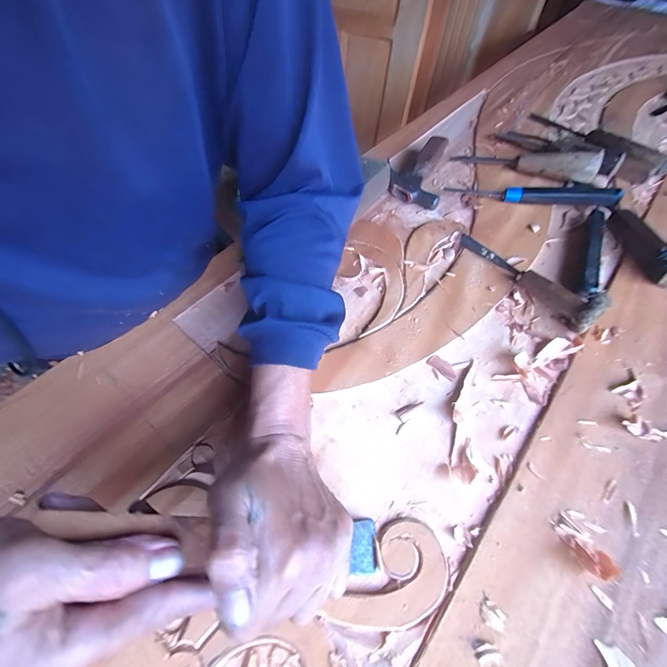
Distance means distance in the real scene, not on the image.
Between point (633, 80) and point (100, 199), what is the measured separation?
1035 millimetres

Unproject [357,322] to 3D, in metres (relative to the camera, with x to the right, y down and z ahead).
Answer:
(0.027, -0.013, 0.380)

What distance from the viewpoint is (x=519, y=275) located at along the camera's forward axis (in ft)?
1.30

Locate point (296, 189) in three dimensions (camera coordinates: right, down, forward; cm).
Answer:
(-3.1, -12.2, 28.3)

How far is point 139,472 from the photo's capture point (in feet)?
0.93

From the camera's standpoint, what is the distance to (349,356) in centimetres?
34.8

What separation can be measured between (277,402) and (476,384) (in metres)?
0.20

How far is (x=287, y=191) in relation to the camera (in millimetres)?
281

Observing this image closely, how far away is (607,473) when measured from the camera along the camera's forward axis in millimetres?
281

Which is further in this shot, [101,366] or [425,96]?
[425,96]

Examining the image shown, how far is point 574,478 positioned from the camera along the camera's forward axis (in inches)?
10.96

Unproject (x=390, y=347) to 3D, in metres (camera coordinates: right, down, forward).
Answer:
(0.060, 0.015, 0.354)

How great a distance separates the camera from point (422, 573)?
246 millimetres

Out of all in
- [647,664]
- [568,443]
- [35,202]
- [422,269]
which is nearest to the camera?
[35,202]

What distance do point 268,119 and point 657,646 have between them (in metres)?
0.44

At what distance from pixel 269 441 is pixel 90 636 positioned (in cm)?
12.8

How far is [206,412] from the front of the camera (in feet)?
1.04

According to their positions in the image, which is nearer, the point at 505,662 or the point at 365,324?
the point at 505,662

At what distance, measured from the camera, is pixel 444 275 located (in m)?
0.41

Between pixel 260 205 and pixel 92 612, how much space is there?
283mm

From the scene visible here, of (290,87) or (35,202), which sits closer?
(35,202)

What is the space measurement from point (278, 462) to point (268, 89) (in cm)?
24.8

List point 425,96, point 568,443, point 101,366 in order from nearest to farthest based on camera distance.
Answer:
point 568,443 → point 101,366 → point 425,96
